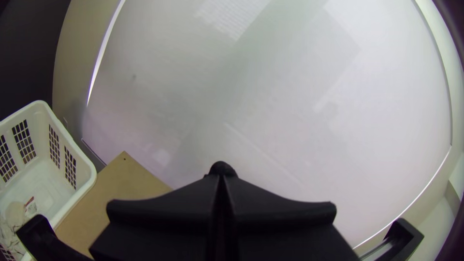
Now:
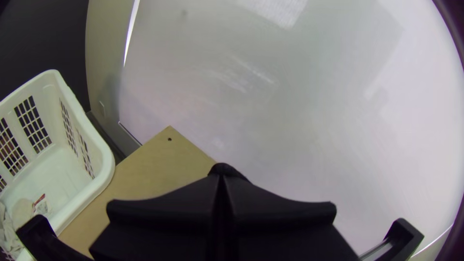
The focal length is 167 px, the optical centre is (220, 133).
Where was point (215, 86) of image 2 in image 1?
[152, 126]
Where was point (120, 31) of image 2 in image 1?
[88, 68]
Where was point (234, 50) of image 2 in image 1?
[163, 106]
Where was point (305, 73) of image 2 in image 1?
[203, 123]
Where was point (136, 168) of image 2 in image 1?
[108, 177]
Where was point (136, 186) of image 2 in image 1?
[109, 186]
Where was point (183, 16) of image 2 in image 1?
[135, 76]
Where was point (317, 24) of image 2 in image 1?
[212, 94]
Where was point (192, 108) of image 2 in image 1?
[138, 138]
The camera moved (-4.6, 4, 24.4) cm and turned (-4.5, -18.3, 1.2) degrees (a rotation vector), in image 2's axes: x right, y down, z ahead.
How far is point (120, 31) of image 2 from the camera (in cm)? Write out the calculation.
Match in image 1: (88, 68)
Lens distortion: too large to triangulate
Depth by eye: about 45.2 cm
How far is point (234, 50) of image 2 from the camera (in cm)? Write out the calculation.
Match in image 1: (163, 106)
Lens distortion: too large to triangulate
Depth by eye: about 31.6 cm
